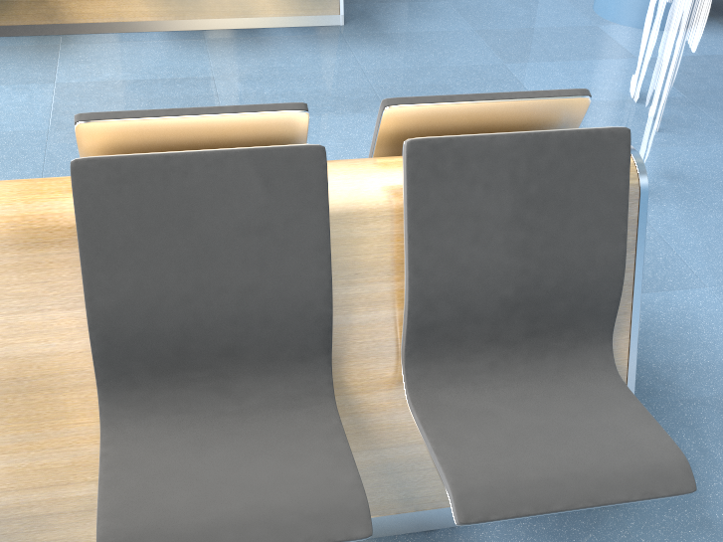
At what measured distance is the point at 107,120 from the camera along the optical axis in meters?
1.80

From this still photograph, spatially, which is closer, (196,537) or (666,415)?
(196,537)

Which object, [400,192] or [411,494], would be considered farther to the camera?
[411,494]

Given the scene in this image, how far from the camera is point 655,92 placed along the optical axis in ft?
10.5

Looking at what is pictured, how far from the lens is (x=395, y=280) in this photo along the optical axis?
6.27ft

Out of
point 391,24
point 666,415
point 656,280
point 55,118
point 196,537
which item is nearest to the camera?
point 196,537

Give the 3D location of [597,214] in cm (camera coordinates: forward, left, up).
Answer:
(190, -50, 12)

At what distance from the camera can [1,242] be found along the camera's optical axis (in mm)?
1703

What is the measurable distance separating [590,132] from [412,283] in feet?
1.59

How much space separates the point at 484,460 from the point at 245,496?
47 centimetres

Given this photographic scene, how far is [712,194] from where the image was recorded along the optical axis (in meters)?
3.53

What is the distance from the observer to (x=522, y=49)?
474 centimetres

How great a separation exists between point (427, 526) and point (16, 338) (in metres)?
1.03

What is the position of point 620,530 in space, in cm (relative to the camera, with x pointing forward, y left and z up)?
(212, -62, -62)

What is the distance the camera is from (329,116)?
155 inches

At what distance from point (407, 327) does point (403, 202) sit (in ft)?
0.88

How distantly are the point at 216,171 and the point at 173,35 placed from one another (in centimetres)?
322

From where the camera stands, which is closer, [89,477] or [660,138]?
[89,477]

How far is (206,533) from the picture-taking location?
1.55 metres

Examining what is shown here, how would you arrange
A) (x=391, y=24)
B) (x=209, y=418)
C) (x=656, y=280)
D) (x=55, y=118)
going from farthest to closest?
1. (x=391, y=24)
2. (x=55, y=118)
3. (x=656, y=280)
4. (x=209, y=418)

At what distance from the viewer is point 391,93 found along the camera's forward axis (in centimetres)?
418

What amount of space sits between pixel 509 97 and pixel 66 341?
1.09 metres

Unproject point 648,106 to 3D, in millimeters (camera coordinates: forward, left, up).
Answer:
(4204, -1344, 767)
